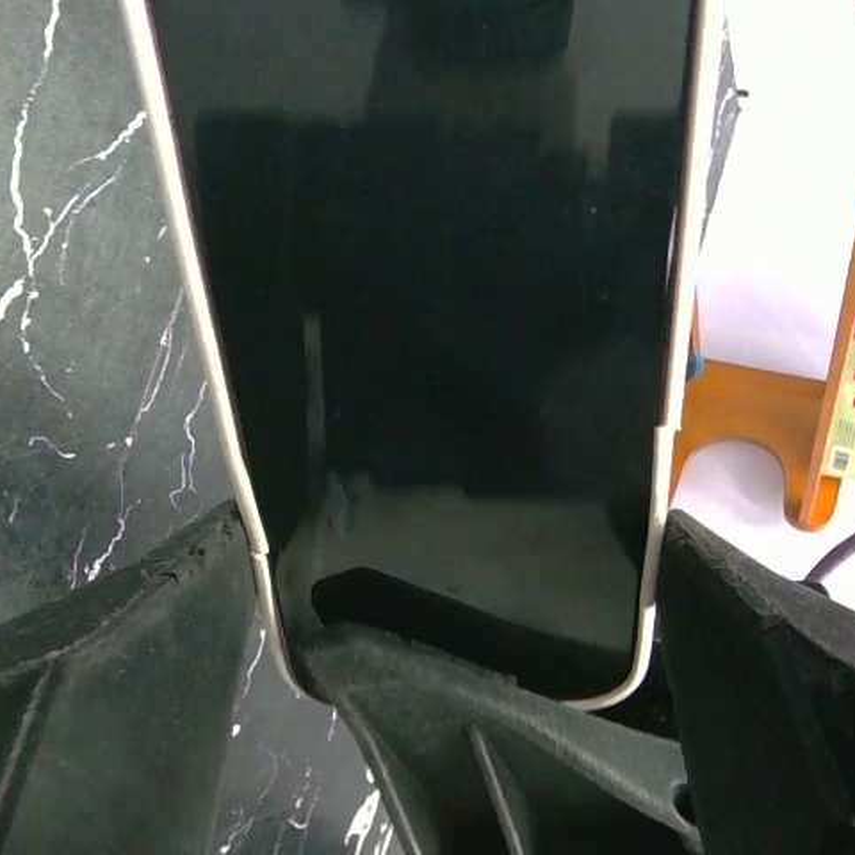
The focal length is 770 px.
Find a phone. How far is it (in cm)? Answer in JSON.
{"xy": [447, 152], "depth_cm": 10.4}
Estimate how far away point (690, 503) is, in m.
0.750
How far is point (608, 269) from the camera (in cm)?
11.0
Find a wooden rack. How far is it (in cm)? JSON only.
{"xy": [752, 405], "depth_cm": 73.3}
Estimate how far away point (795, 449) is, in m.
0.703
